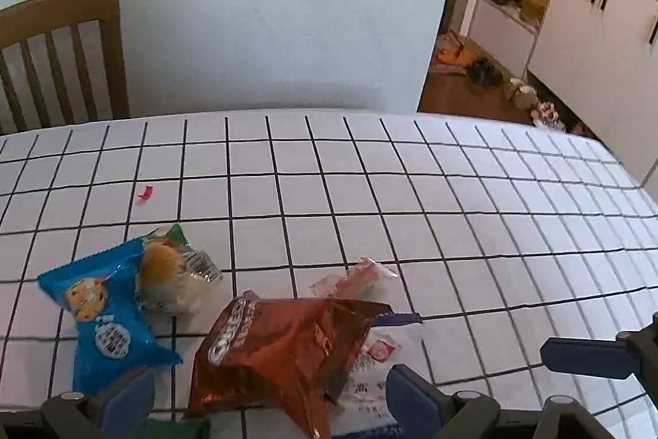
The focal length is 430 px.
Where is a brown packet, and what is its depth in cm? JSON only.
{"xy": [289, 353], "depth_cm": 18.0}
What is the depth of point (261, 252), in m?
0.295
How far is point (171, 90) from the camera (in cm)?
101.2
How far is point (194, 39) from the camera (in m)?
0.914
